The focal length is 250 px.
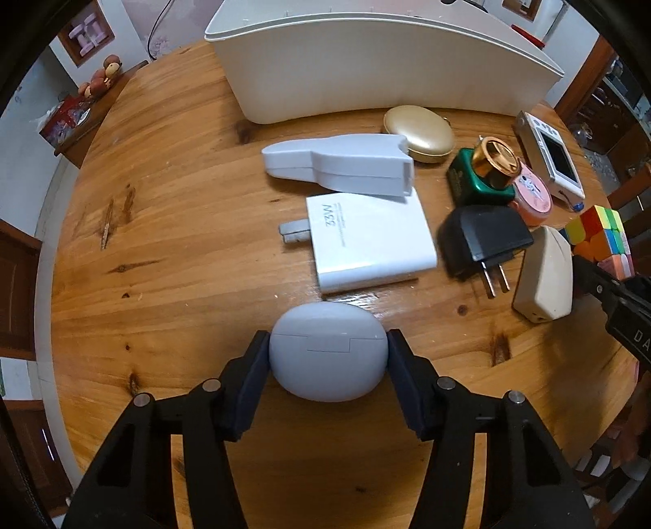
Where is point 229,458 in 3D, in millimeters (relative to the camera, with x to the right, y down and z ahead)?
(-55, 105, 104)

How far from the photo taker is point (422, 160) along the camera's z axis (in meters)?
0.14

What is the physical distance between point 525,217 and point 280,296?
17.0cm

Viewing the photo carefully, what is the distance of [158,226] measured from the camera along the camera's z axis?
0.14 meters

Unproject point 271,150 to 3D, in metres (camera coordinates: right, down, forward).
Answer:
(-0.030, -0.067, 0.124)

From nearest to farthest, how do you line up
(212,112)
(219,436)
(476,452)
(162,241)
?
(219,436), (476,452), (162,241), (212,112)

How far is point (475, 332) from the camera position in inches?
4.74

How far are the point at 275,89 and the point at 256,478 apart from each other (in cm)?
23.1

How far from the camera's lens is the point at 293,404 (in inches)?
4.46

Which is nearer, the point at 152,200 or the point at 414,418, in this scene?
the point at 414,418

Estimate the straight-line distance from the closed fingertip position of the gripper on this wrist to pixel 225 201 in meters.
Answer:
0.10

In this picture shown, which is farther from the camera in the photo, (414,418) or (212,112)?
(212,112)

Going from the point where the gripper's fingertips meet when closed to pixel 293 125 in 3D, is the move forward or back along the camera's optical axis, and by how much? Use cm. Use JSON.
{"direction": "forward", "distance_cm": 2.8}

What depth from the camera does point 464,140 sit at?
0.16m

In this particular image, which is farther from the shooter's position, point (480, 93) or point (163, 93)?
point (163, 93)

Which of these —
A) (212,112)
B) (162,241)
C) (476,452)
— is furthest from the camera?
(212,112)

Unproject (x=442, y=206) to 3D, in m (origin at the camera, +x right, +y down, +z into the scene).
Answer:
(0.072, -0.041, 0.140)

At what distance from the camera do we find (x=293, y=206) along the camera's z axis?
0.462 ft

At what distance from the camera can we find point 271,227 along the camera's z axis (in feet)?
0.45

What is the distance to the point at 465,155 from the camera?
0.399 feet

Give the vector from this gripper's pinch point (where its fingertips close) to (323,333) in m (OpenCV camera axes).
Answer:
(-0.001, -0.010, -0.033)

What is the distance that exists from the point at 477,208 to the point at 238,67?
157 millimetres

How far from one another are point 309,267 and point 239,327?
0.159ft

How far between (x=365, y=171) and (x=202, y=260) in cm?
10.2

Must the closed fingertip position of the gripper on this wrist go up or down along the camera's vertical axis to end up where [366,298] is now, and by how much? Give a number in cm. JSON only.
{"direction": "up", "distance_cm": 2.1}

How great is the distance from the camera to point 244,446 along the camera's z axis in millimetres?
106

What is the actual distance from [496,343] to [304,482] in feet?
0.44
